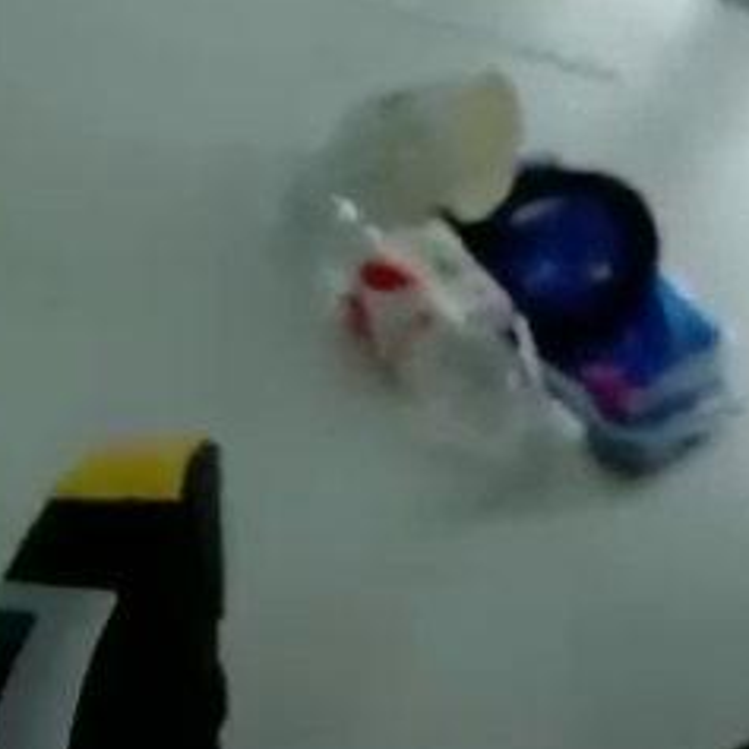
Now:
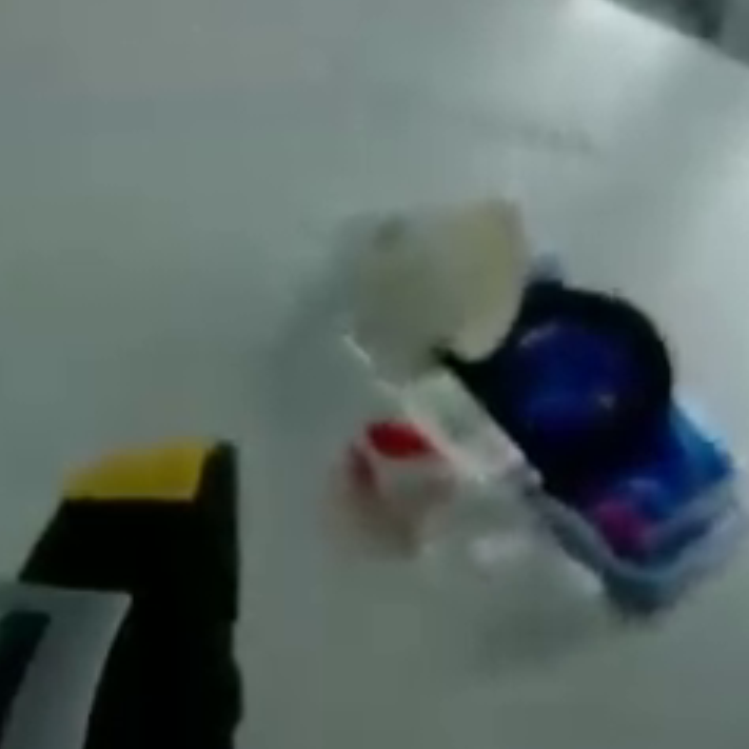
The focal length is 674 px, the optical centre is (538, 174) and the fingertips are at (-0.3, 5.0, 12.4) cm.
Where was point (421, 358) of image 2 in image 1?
[419, 217]
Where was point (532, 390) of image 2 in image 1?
[528, 260]
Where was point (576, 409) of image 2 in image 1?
[569, 281]
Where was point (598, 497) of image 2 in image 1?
[589, 363]
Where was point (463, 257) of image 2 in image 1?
[461, 127]
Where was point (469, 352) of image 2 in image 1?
[465, 212]
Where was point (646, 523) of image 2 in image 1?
[633, 388]
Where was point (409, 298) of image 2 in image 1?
[407, 159]
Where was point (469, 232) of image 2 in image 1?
[468, 104]
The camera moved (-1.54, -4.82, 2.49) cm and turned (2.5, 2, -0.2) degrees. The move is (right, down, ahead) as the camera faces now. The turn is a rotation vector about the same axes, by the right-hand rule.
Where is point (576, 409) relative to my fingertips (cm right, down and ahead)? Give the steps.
In image 1: (569, 281)
Lens distortion: too large to triangulate
Depth by eye ≈ 32.4 cm
Right of the camera ≈ 1.9 cm
Down from the camera ≈ 11.8 cm
From the fingertips = (right, down, depth) − fingertips = (1.9, 11.8, 32.4) − (-0.3, 5.0, 12.4) = (2.2, 6.8, 20.0) cm
Between the fingers? no
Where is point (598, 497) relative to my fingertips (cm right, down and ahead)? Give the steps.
In image 1: (589, 363)
Lens distortion: too large to triangulate
Depth by eye ≈ 30.1 cm
Right of the camera ≈ 3.0 cm
Down from the camera ≈ 15.8 cm
From the fingertips = (right, down, depth) − fingertips = (3.0, 15.8, 30.1) − (-0.3, 5.0, 12.4) = (3.3, 10.8, 17.7) cm
Between the fingers? no
